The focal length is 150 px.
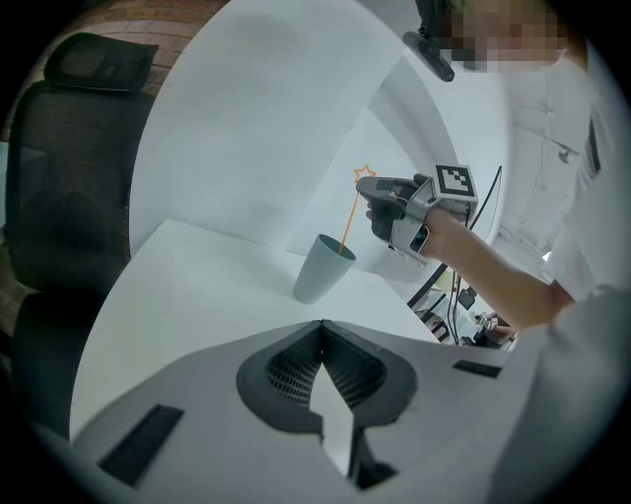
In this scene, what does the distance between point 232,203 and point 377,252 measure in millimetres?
792

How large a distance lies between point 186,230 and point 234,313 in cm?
21.4

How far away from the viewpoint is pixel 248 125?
8.66 inches

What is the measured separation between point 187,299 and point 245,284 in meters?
0.093

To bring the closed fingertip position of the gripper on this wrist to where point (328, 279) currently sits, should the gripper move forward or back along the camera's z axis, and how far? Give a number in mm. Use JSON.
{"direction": "forward", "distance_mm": 130}

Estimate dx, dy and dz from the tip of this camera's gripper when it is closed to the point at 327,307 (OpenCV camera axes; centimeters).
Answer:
(1.6, 6.4, 18.8)

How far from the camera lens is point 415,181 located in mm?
183

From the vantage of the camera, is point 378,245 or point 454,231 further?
point 378,245

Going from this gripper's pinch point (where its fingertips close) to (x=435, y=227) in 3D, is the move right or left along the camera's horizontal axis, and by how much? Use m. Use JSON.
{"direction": "right", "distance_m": 0.156}

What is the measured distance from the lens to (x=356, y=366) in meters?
0.068

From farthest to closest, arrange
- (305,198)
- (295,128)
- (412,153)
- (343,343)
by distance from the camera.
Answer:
(412,153)
(305,198)
(295,128)
(343,343)

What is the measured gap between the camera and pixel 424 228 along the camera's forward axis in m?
0.180

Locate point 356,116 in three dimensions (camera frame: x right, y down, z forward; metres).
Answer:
(0.093, -0.313, 0.268)

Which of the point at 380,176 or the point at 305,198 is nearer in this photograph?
the point at 305,198

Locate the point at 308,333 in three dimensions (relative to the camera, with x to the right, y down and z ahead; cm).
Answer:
(-0.5, 5.2, 8.7)

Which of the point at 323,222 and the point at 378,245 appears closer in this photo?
the point at 323,222

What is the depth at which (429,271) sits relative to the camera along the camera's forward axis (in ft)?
4.594

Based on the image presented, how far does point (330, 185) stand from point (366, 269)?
1.916 feet

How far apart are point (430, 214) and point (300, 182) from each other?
0.264 meters

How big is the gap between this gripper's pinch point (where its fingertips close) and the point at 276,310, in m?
0.144

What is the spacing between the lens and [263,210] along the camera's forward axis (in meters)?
0.325

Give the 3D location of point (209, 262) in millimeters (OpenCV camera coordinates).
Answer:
(-187, 19, 228)

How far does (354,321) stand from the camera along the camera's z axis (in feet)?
0.983

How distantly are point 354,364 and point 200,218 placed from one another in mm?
376

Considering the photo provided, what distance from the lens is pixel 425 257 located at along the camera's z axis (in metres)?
0.185

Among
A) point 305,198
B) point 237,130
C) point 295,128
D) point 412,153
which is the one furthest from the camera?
point 412,153

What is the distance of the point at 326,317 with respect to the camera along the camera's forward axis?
27.1cm
